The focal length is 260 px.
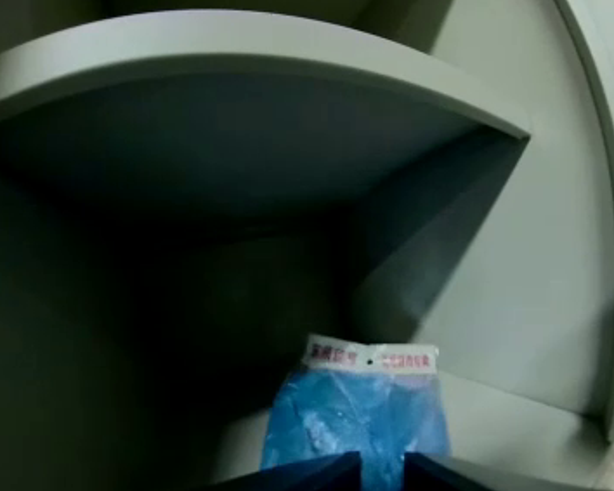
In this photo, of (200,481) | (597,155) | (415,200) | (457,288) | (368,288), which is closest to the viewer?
(597,155)

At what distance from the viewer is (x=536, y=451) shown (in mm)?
78

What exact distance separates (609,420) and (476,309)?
13.2 cm

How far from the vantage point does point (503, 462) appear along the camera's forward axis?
83 mm

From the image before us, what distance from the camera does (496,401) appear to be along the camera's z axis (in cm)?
14.0

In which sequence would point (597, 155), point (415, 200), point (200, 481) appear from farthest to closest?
point (415, 200)
point (200, 481)
point (597, 155)

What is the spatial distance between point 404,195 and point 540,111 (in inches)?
5.90

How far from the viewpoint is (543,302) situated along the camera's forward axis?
126mm

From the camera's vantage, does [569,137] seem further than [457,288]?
No

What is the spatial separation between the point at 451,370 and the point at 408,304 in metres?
0.089

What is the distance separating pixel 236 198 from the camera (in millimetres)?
262

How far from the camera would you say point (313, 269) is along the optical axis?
454mm

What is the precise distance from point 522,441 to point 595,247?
5.12 inches

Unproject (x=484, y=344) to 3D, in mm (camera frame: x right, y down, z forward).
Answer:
(146, 77, 172)

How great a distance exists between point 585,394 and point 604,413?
1.9cm

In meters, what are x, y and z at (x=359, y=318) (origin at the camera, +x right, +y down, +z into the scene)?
(0.079, 0.111, 0.388)

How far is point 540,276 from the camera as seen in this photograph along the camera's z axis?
13.0 centimetres

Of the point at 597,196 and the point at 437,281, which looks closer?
the point at 597,196

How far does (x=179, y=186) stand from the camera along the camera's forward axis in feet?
0.643

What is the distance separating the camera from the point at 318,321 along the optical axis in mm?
442

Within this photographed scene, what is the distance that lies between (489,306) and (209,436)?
0.281 meters

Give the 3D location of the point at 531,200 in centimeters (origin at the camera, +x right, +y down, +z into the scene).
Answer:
(14.2, -4.0, 13.7)

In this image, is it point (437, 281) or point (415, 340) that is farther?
point (415, 340)
